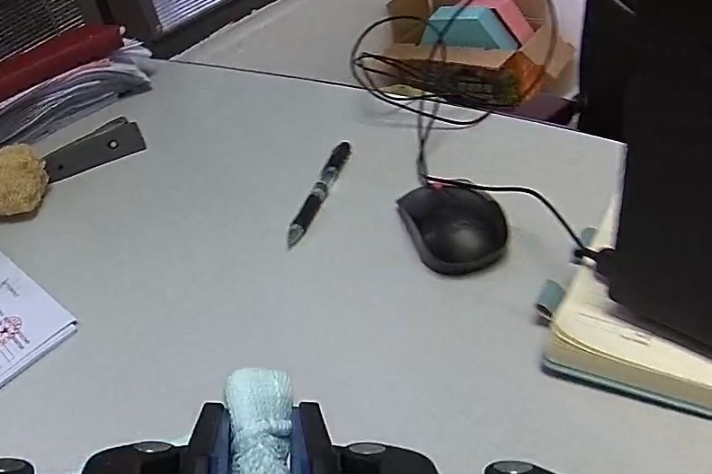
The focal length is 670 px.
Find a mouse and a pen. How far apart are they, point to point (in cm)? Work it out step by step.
Mouse: pixel (452, 224), depth: about 42.2 cm
Pen: pixel (317, 193), depth: about 53.0 cm
Difference across the image: about 8.4 cm
Depth difference = 53.0 - 42.2 = 10.8 cm
Distance = sqrt(difference across the image^2 + depth difference^2) = sqrt(8.4^2 + 10.8^2) = 13.7 cm
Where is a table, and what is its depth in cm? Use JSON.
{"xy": [173, 260], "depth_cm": 52.8}
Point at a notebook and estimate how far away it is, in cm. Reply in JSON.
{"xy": [668, 359], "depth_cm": 28.2}
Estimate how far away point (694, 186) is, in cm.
23.9
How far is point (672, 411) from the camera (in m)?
0.282
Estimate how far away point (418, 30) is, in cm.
175.4
